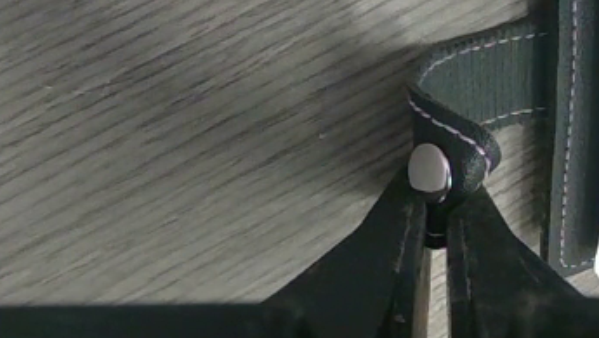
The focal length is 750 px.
(1) I'm trying to tell which is farther from the camera, the spot at [301, 21] or the spot at [592, 182]. Format: JSON
Solution: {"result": "spot at [592, 182]"}
(2) What's the depth of the spot at [46, 278] in this frame, in metres? Format: JSON
Solution: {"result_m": 0.140}
(3) Where along the depth axis is the spot at [488, 149], counting from the camera, in metres? Format: JSON
Solution: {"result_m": 0.126}
(4) Range to the spot at [386, 70], in metres? Format: JSON
Solution: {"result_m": 0.134}
(5) Estimate how far from the lens the spot at [205, 122] is. (Unit: metres) Format: JSON
Solution: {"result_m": 0.131}
(6) What's the 3D distance the spot at [287, 113] to the spot at [205, 122], in metres? Format: JSON
Solution: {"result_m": 0.014}
(7) If I'm looking through this camera, how far away is the spot at [287, 113], in metres? Format: JSON
Solution: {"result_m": 0.134}
(8) Compute the norm of the vector from the spot at [386, 70] to the spot at [592, 182]. (Unit: metres) Format: JSON
Solution: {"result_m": 0.050}
